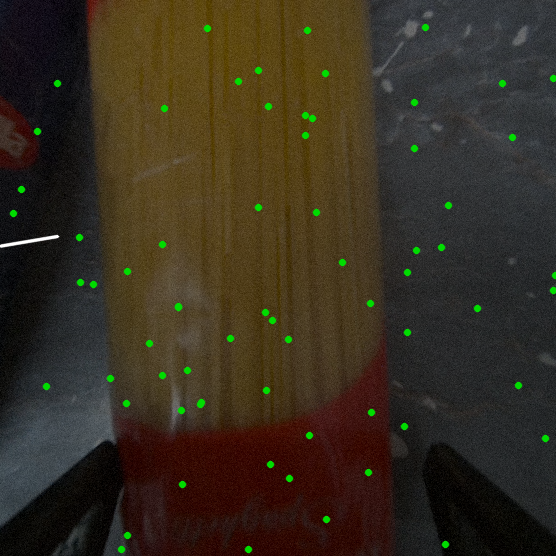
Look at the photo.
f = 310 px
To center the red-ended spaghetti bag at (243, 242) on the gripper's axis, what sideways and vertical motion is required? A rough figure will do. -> It needs 1 cm left and 6 cm up.
